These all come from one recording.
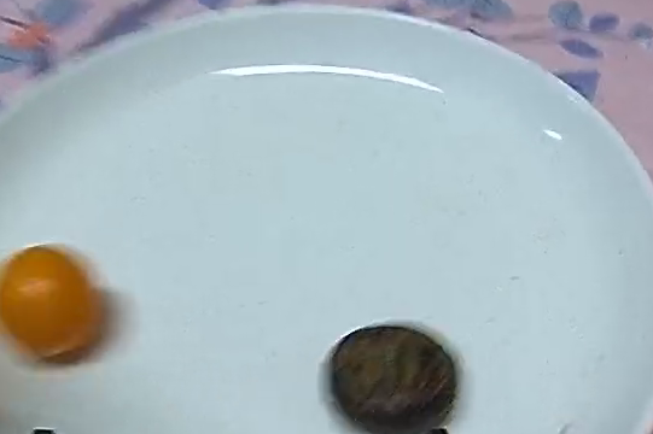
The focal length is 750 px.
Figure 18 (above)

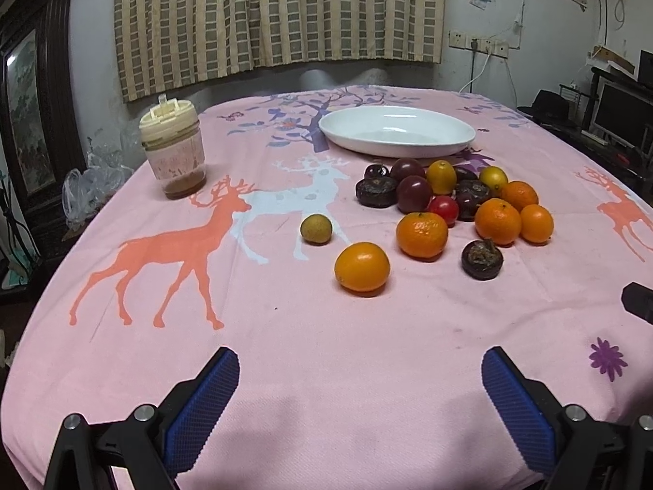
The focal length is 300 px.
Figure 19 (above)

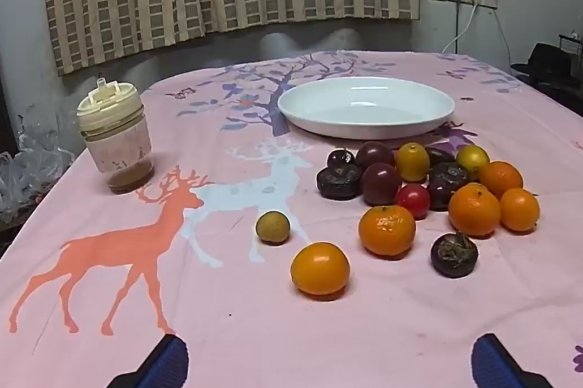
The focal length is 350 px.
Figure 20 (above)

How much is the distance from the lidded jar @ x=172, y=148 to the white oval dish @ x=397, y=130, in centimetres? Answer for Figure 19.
approx 37.5 centimetres
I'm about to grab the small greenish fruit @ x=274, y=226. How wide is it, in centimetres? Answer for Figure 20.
It's about 2.9 centimetres across.
